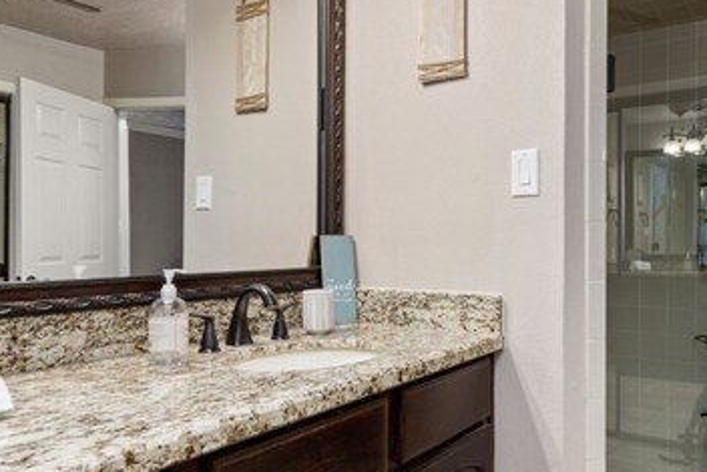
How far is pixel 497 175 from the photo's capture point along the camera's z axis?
1650 mm

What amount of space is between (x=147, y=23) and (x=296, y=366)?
0.90 metres

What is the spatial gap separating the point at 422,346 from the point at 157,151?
31.5 inches

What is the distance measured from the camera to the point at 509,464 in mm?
1634

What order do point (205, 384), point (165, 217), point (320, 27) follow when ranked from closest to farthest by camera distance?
point (205, 384)
point (165, 217)
point (320, 27)

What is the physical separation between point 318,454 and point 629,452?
116 cm

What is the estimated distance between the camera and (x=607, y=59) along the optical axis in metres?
1.63

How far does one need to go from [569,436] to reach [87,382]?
3.64ft

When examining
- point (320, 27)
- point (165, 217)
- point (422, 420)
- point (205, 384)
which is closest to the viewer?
point (205, 384)

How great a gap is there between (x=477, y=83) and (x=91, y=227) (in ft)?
3.35

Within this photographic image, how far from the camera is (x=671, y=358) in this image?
6.02ft

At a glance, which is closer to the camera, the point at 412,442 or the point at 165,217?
the point at 412,442

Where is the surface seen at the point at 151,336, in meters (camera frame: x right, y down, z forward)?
(-0.40, 0.20, 1.33)

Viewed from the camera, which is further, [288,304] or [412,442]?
[288,304]

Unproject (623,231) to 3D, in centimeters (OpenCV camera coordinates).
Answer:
(80, -1, 175)

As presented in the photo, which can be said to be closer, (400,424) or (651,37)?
(400,424)

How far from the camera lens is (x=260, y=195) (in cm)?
183

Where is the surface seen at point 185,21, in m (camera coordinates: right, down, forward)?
(-0.42, -0.55, 1.67)

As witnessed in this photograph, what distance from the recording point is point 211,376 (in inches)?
48.0

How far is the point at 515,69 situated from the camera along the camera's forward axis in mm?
1614

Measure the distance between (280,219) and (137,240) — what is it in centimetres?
46

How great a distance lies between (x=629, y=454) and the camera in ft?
5.85

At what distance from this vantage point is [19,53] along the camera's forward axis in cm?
133
